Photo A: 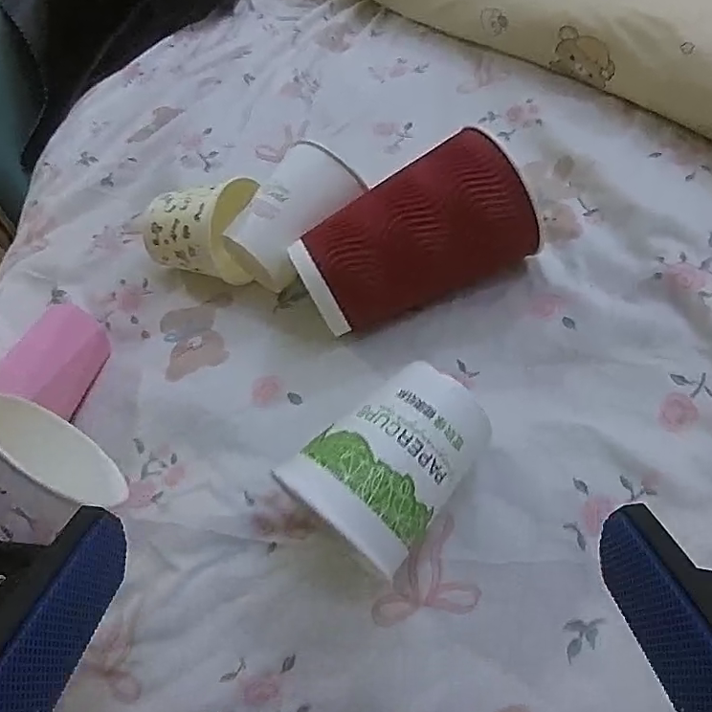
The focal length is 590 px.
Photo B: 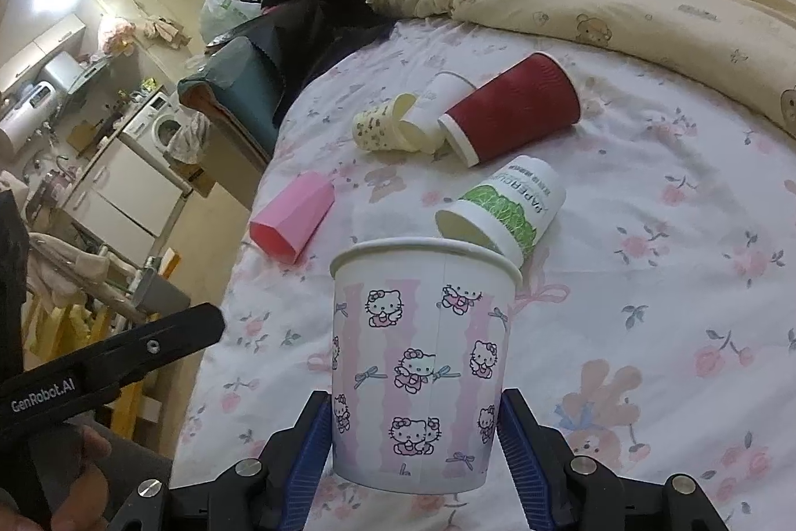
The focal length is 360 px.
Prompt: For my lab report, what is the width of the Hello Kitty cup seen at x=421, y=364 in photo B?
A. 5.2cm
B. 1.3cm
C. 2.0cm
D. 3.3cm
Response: A. 5.2cm

